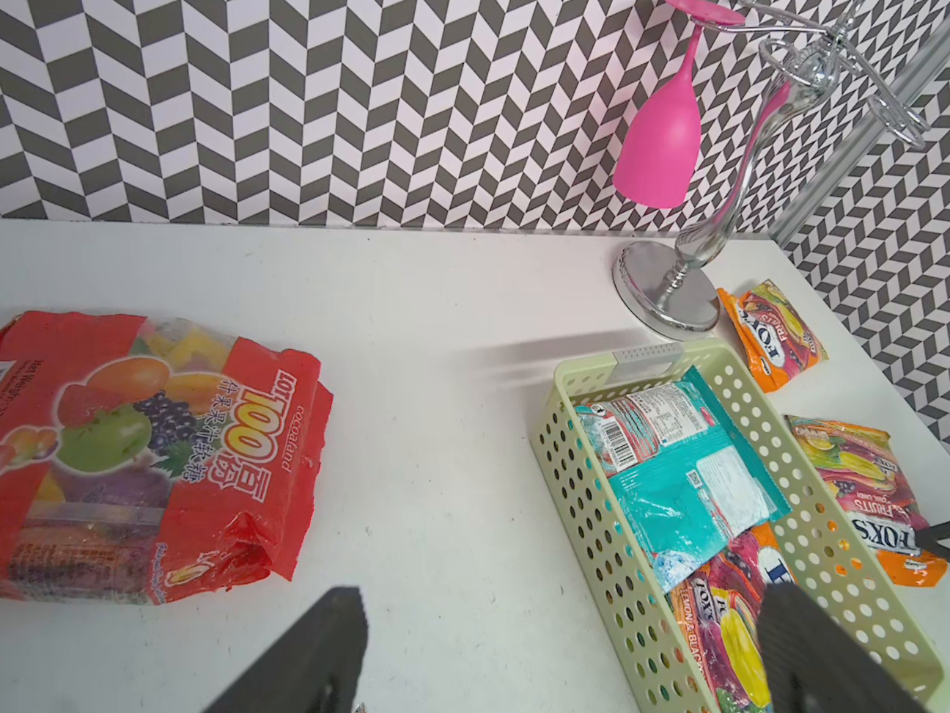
Q: Which way should the end effector shift to line up with the basket @ (831, 562), left or right?
A: Right.
Q: Align with the red bag @ (113, 466): left or right?
A: Left.
Q: Moving forward 39 centimetres along where it's aimed, does the hand stay short of the basket @ (831, 562)?
A: Nope.
Q: The red bag @ (113, 466) — how far ahead of the fingertips along the approach axis in centimetres? Round it. Write numbers in words.
A: Thirteen centimetres.
